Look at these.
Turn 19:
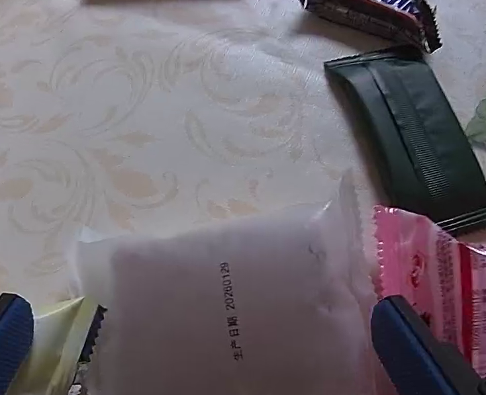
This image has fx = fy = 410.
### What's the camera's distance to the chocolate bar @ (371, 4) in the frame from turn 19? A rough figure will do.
I'd say 177 mm.

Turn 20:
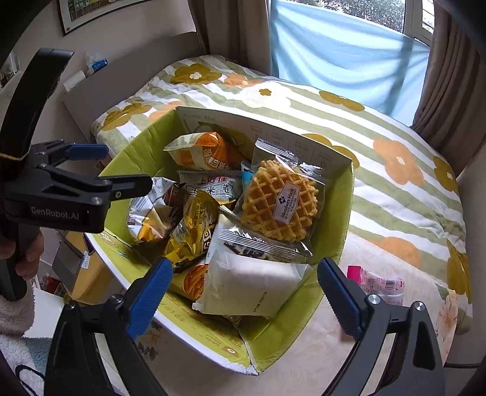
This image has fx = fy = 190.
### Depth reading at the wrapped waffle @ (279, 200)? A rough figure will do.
190 mm from the camera.

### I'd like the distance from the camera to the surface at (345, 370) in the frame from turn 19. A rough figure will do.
109 mm.

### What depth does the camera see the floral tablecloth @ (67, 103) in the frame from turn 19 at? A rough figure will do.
181 mm or so.

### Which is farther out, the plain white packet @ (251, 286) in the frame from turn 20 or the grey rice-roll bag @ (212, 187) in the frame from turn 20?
I'd go with the grey rice-roll bag.

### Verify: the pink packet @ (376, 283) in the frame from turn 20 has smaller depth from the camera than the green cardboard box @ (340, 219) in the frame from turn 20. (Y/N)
N

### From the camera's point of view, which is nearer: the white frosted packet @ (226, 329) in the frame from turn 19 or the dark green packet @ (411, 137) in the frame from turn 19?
The white frosted packet, it seems.

